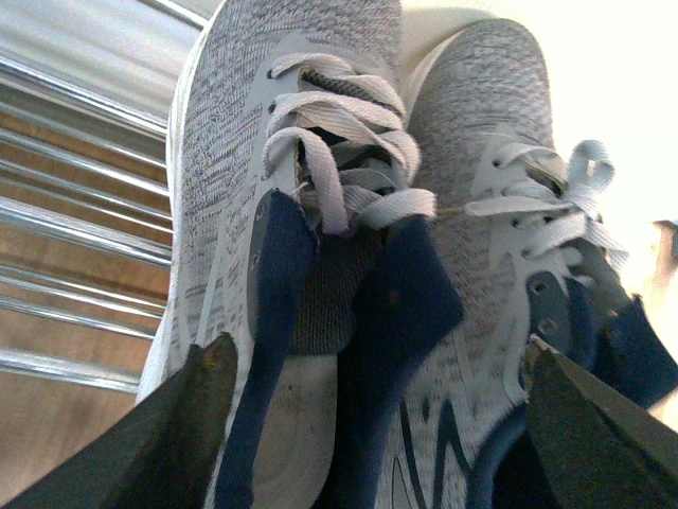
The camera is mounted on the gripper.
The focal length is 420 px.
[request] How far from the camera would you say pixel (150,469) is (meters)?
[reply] Close to 0.067 m.
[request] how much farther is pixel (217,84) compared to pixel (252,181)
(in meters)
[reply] About 0.035 m further away.
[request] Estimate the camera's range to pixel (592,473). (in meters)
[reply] It's roughly 0.075 m from the lens.
